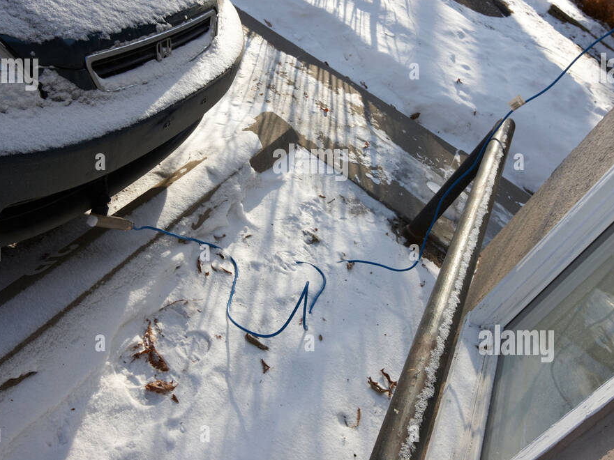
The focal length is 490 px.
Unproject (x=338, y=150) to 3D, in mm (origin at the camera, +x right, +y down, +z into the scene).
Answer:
(231, -601, 3636)

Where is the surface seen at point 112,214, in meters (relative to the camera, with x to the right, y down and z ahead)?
(-0.96, -0.08, 2.45)

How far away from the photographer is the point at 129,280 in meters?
2.26

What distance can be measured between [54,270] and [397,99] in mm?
3775

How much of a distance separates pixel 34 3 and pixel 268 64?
266 cm

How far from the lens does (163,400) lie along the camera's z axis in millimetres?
2017

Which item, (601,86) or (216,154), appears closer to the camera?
(216,154)

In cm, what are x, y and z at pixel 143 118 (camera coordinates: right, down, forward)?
(-62, -43, 185)

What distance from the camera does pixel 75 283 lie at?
215cm

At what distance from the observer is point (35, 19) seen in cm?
160

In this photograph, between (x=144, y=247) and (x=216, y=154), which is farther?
(x=216, y=154)

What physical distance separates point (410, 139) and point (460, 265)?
235 cm

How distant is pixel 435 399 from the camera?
152 cm

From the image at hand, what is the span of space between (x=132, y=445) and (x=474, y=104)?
4664 millimetres

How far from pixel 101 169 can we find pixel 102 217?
16.5 inches

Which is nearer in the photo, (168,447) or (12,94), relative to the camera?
(12,94)

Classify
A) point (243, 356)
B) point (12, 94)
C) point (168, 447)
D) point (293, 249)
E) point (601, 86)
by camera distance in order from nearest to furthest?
point (12, 94), point (168, 447), point (243, 356), point (293, 249), point (601, 86)

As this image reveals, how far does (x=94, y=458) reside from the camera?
5.95 feet

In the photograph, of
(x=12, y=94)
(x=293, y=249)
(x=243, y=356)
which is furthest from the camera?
(x=293, y=249)

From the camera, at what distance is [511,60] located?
20.5 feet

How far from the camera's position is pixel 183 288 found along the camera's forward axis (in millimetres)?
2374

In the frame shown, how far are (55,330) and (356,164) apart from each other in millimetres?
2298

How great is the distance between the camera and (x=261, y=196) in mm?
2971
